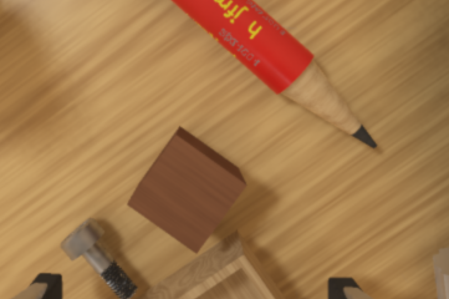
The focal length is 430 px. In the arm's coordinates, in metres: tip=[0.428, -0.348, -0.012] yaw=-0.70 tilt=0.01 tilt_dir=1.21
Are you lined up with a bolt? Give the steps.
Bolt: at (98, 258)
Going straight down, the gripper lands at: (194, 260)
Gap right in the image ≈ -0.034 m
Gap up in the image ≈ 0.005 m
Image right, in the arm's axes = (cos(yaw), sin(yaw)) = (cos(-0.70), sin(-0.70)) = (0.765, -0.644)
Image up, in the arm's axes = (-sin(yaw), cos(yaw)) = (0.644, 0.765)
Move = gap right × image right + gap up × image up = -0.034 × (0.765, -0.644) + 0.005 × (0.644, 0.765) = (-0.023, 0.026) m
Goal = tip + move = (0.428, -0.348) + (-0.023, 0.026) = (0.405, -0.322) m
Distance to move = √((-0.023)² + 0.026²) = 0.035 m
Lined up (within 0.02 m)? 0.035 ≥ 0.02, so no
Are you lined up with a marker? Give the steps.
Marker: at (249, 34)
Going straight down, the gripper lands at: (194, 260)
Gap right in the image ≈ 0.017 m
Gap up in the image ≈ 0.084 m
Image right, in the arm's axes = (cos(yaw), sin(yaw)) = (cos(-0.70), sin(-0.70)) = (0.765, -0.644)
Image up, in the arm's axes = (-sin(yaw), cos(yaw)) = (0.644, 0.765)
Move = gap right × image right + gap up × image up = 0.017 × (0.765, -0.644) + 0.084 × (0.644, 0.765) = (0.067, 0.053) m
Goal = tip + move = (0.428, -0.348) + (0.067, 0.053) = (0.495, -0.295) m
Distance to move = √(0.067² + 0.053²) = 0.085 m
Lined up (within 0.02 m)? 0.085 ≥ 0.02, so no
